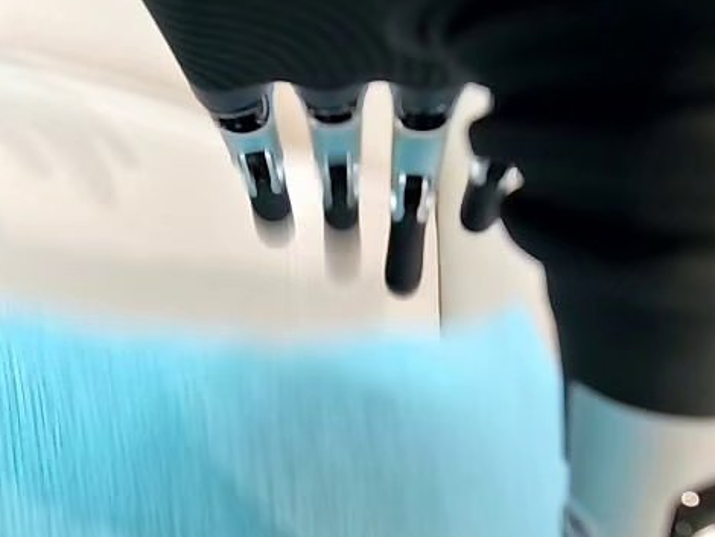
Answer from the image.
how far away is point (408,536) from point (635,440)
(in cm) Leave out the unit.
11.7

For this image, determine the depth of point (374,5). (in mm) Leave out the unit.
71

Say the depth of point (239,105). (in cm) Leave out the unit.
11.2

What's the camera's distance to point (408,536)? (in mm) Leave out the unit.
160

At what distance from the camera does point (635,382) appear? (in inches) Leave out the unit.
2.5

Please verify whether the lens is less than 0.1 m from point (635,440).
yep

